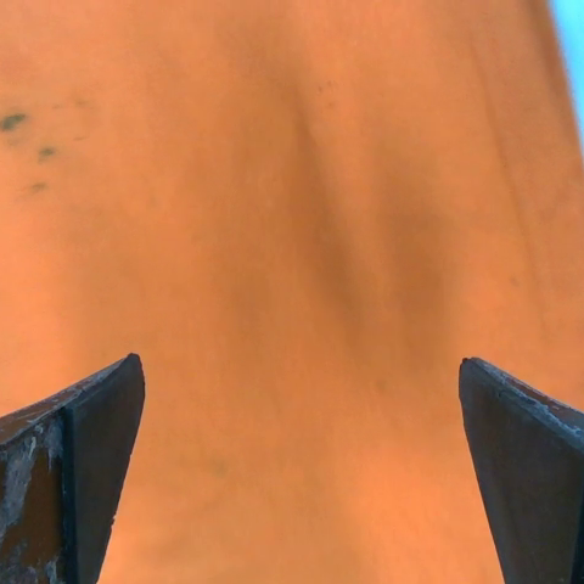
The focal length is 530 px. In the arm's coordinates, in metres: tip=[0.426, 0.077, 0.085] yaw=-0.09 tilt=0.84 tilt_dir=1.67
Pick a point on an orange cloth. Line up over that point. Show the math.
Orange cloth: pixel (269, 201)
Going straight down, the gripper lands at: (332, 341)
Error right in the image ≈ -0.024 m
Error up in the image ≈ 0.054 m
Image right, in the arm's axes = (cos(yaw), sin(yaw)) = (cos(-0.09), sin(-0.09)) = (0.996, -0.090)
Image up, in the arm's axes = (-sin(yaw), cos(yaw)) = (0.090, 0.996)
Move = error right × image right + error up × image up = -0.024 × (0.996, -0.090) + 0.054 × (0.090, 0.996) = (-0.019, 0.056) m
New position = tip + move = (0.426, 0.077) + (-0.019, 0.056) = (0.407, 0.133) m
Length of the move = √((-0.019)² + 0.056²) = 0.059 m
Lined up to begin with (within 0.02 m)? 0.059 ≥ 0.02, so no
